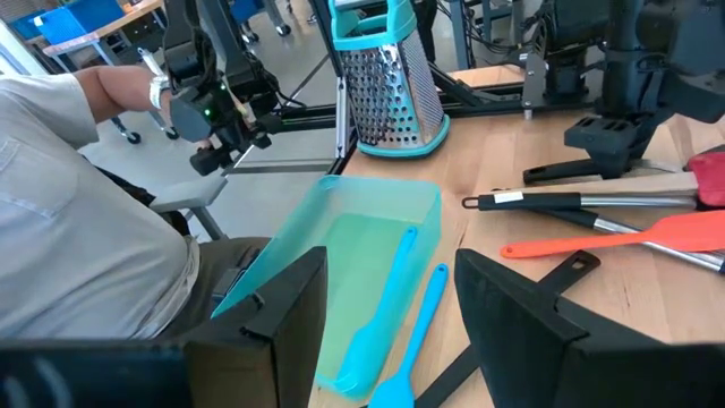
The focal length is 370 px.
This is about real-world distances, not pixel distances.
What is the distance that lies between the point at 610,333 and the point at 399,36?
19.77 inches

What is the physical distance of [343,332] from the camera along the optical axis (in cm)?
40.8

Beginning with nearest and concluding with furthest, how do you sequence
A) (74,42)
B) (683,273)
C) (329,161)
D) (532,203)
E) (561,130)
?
(683,273) < (532,203) < (561,130) < (329,161) < (74,42)

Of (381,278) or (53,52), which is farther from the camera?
(53,52)

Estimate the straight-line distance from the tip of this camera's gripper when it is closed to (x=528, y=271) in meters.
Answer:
0.34

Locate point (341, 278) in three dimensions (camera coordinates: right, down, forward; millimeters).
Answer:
(-25, 97, 468)

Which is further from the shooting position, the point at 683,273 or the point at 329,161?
the point at 329,161

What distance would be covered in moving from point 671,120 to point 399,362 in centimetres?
48.6

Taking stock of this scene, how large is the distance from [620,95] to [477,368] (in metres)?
0.32

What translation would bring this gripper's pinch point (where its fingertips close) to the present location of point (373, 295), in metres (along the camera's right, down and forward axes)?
(0.004, 0.091, 0.325)

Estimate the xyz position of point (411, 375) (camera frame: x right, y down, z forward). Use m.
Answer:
(0.049, 0.168, 0.354)

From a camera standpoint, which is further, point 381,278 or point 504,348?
point 381,278

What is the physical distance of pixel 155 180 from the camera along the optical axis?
2.78 m

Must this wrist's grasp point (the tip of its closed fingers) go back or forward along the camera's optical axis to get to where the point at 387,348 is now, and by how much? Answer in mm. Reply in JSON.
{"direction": "forward", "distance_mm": 266}

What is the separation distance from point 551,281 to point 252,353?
38.8 centimetres

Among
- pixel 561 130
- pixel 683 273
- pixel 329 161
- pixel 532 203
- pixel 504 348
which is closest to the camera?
pixel 504 348

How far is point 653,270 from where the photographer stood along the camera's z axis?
0.36m

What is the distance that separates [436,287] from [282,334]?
368mm

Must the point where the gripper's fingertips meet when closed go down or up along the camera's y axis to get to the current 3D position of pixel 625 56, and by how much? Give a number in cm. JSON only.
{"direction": "up", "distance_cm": 16.2}

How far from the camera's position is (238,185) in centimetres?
242.9

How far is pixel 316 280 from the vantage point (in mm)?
86

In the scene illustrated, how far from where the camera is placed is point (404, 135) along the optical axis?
594 millimetres

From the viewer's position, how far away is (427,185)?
0.45 metres

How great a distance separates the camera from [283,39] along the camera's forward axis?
4.85 m

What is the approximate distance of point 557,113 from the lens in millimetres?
583

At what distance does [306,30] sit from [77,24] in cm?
258.3

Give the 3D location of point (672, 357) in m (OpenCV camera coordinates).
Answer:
(0.036, 0.018, 0.042)
